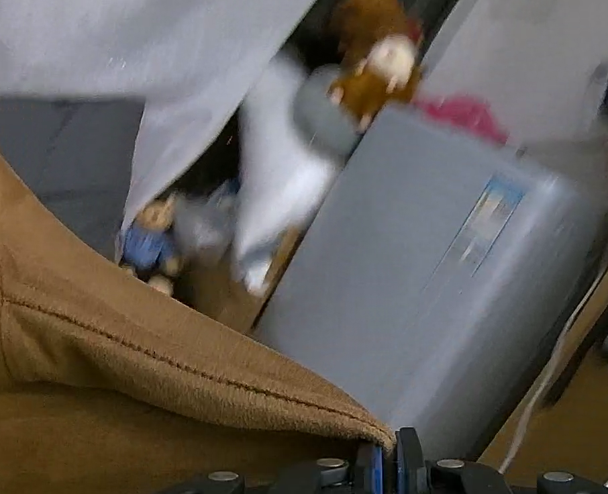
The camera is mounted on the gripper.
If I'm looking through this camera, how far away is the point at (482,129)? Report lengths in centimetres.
The point at (482,129) has a depth from the camera of 129.3cm.
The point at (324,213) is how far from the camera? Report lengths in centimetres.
From the lens, the point at (324,213) is about 105.2cm away.
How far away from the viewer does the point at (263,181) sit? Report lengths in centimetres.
In this image, the depth of the point at (263,181) is roughly 108.0cm.
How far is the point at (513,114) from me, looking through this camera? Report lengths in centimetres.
In camera coordinates, the point at (513,114) has a depth of 128.5cm.
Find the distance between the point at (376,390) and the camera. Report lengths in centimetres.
From where the picture was taken, the point at (376,390) is about 83.5cm away.
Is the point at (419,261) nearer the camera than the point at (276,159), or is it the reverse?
Comparing the point at (419,261) and the point at (276,159), the smaller distance from the camera belongs to the point at (419,261).
